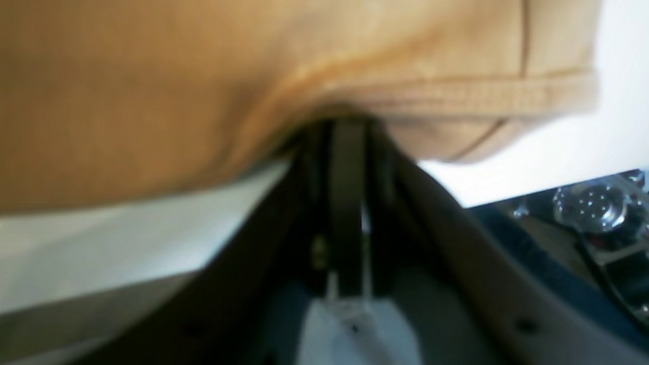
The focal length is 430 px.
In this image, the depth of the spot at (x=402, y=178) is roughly 9 cm.
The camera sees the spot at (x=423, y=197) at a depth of 8 cm.
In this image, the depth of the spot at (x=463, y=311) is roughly 6 cm.
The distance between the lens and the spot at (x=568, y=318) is 6 cm.
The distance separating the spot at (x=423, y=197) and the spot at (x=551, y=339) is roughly 4 cm.
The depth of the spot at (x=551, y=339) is 5 cm.
